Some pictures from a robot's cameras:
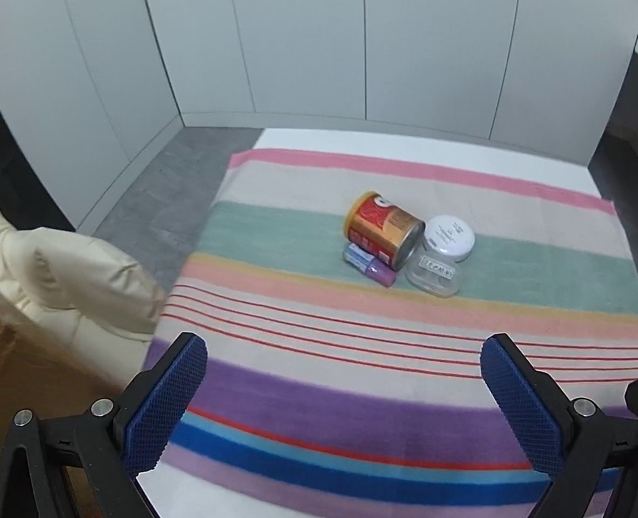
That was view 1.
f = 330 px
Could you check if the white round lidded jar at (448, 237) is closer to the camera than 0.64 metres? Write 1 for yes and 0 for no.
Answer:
1
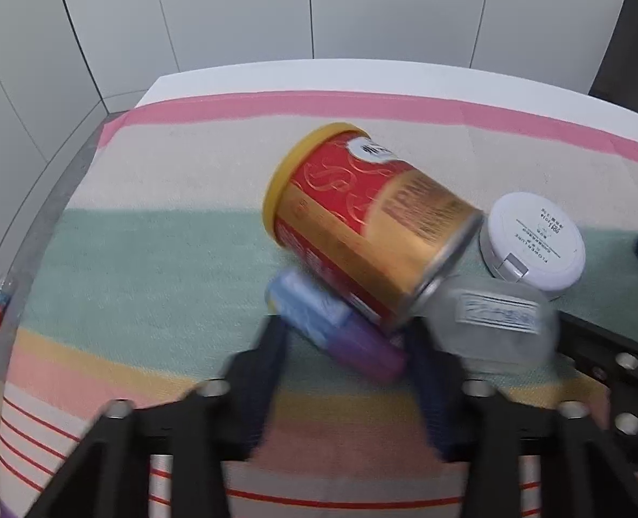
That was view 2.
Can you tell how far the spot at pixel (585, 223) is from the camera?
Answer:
0.148 metres
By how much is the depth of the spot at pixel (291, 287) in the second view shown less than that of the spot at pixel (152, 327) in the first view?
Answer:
0.222 metres
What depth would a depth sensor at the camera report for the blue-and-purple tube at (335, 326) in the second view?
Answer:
0.110 metres
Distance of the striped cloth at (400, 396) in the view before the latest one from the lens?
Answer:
0.255 metres
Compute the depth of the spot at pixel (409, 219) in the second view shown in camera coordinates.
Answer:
0.091 metres
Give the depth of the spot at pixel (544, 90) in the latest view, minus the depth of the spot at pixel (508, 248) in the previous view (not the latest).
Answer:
-0.102 metres
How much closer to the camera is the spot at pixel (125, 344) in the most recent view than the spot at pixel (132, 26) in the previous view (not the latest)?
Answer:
0.786 metres
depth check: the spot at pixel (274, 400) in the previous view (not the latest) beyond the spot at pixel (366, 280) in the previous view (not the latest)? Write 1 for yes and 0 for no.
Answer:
0
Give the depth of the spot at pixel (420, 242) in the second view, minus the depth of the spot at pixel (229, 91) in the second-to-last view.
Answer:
-1.128 metres
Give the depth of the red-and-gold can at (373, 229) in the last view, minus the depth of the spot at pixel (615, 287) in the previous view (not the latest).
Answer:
-0.181 metres
